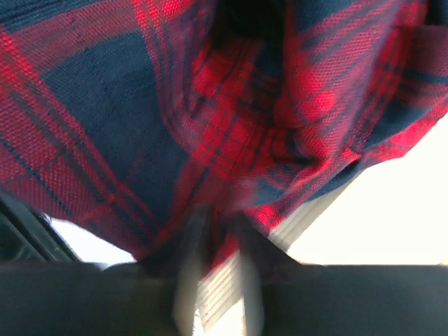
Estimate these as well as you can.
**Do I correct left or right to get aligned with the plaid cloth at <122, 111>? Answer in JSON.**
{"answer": "left"}

